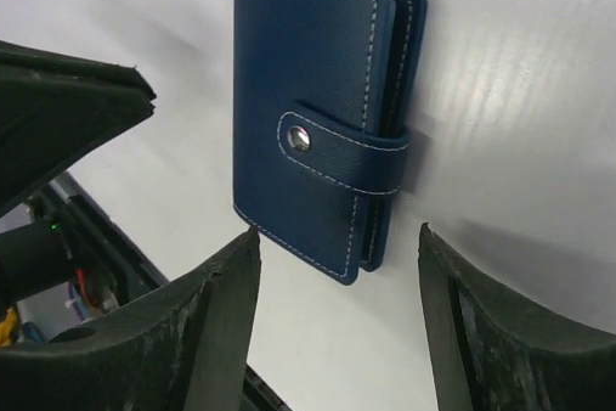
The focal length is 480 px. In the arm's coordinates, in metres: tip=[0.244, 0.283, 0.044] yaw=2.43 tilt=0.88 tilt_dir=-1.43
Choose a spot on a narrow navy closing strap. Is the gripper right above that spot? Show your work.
Narrow navy closing strap: pixel (343, 148)
Going straight down, the gripper lands at: (377, 222)
Offset right in the picture ~ -0.006 m
Offset up in the picture ~ 0.027 m
Picture right, in the arm's axes = (cos(yaw), sin(yaw)) = (cos(2.43), sin(2.43)) = (-0.757, 0.653)
Picture up, in the arm's axes = (-sin(yaw), cos(yaw)) = (-0.653, -0.757)
Move = offset right * picture right + offset up * picture up = -0.006 * (-0.757, 0.653) + 0.027 * (-0.653, -0.757) = (-0.013, -0.024) m
Target = tip + move = (0.244, 0.283) + (-0.013, -0.024) = (0.231, 0.259) m
Distance to move = sqrt((-0.013)**2 + (-0.024)**2) = 0.027 m
Lined up (within 0.02 m)? 0.027 >= 0.02, so no
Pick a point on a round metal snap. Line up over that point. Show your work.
Round metal snap: pixel (297, 138)
Going straight down, the gripper lands at: (377, 222)
Offset right in the picture ~ -0.026 m
Offset up in the picture ~ 0.027 m
Picture right, in the arm's axes = (cos(yaw), sin(yaw)) = (cos(2.43), sin(2.43)) = (-0.757, 0.653)
Picture up, in the arm's axes = (-sin(yaw), cos(yaw)) = (-0.653, -0.757)
Move = offset right * picture right + offset up * picture up = -0.026 * (-0.757, 0.653) + 0.027 * (-0.653, -0.757) = (0.002, -0.037) m
Target = tip + move = (0.244, 0.283) + (0.002, -0.037) = (0.246, 0.246) m
Distance to move = sqrt(0.002**2 + (-0.037)**2) = 0.037 m
Already lined up (within 0.02 m)? 0.037 >= 0.02, so no
